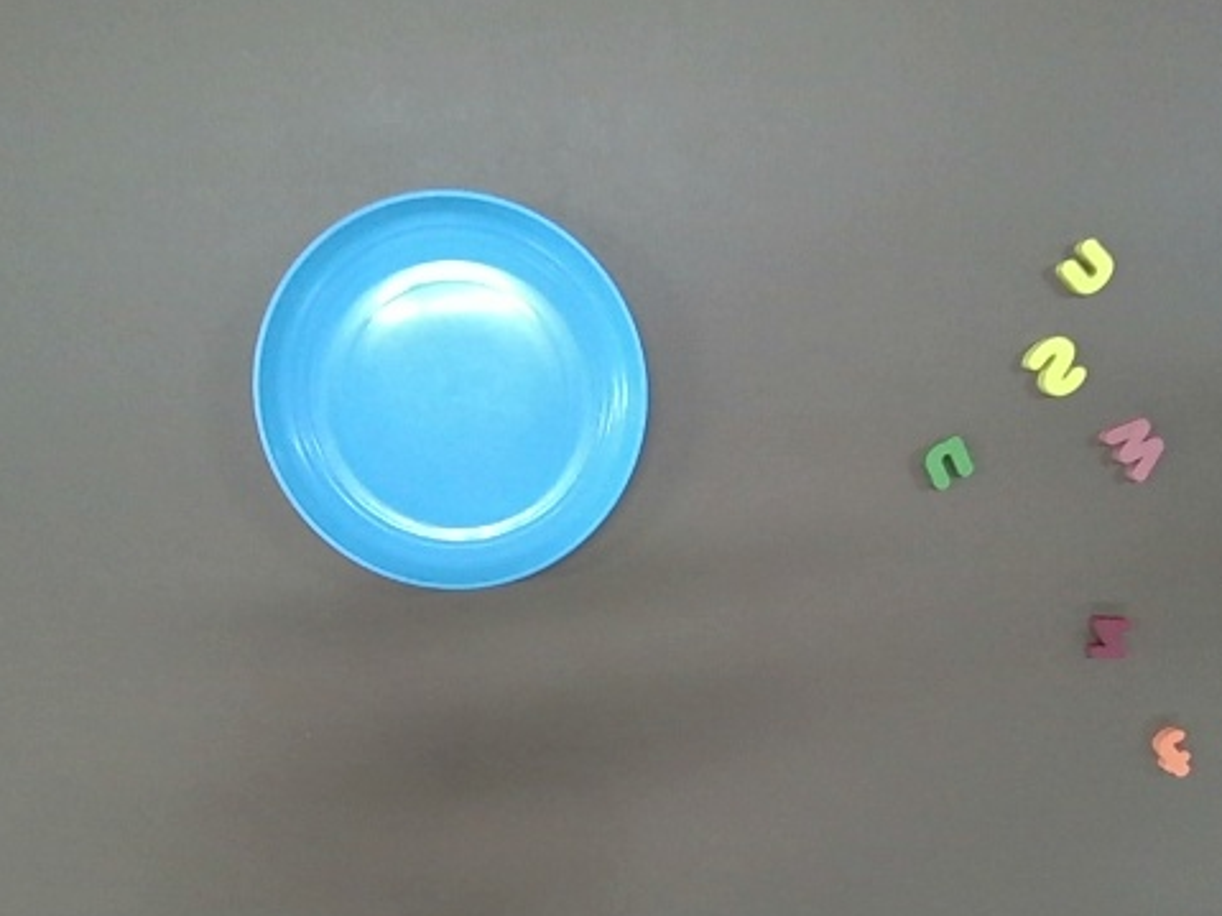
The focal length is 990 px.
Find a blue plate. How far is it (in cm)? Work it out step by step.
Position in the image: (450, 366)
Opposite edges: (451, 192), (451, 588)
Span in pixels = 588 - 192 = 396 px
Real span ≈ 19.5 cm
Distance from the camera = focal length · real span / span in pixels = 990 · 19.5 / 396 = 48.8 cm
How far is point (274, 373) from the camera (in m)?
0.493
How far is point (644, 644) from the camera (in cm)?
55.9
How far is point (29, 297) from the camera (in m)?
0.495
